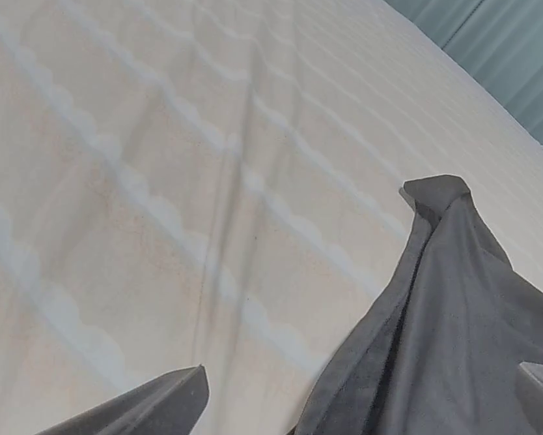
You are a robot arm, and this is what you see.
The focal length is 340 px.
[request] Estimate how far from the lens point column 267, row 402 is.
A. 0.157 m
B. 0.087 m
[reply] A. 0.157 m
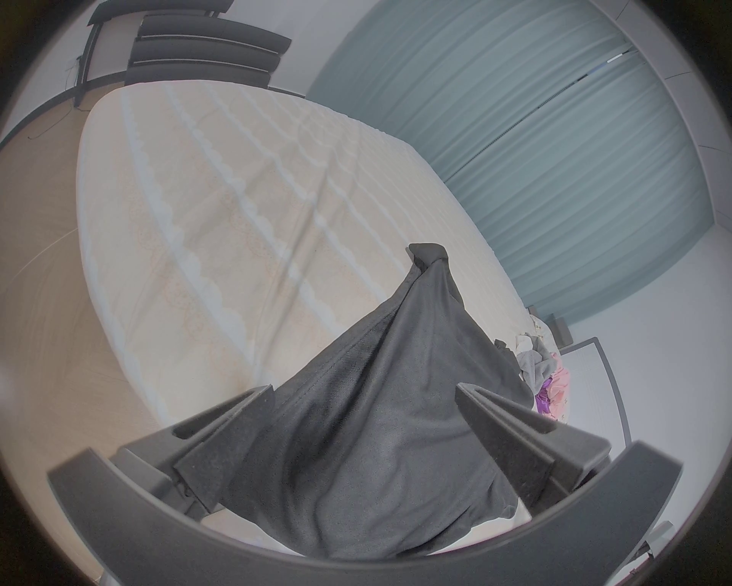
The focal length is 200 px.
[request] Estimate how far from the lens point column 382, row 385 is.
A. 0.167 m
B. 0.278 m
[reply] A. 0.167 m
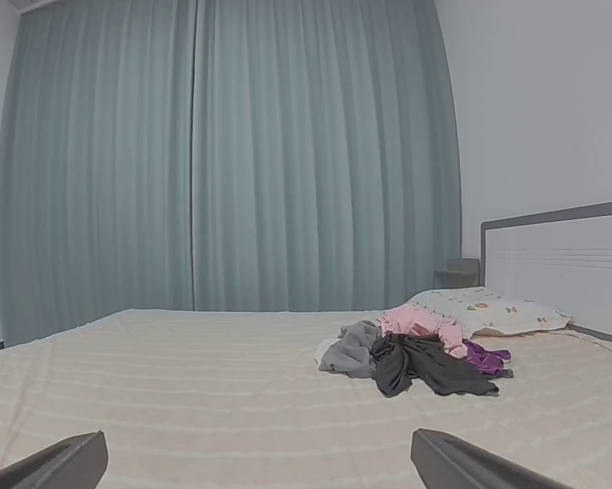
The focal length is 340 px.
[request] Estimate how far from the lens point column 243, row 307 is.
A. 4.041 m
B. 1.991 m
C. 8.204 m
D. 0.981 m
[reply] B. 1.991 m
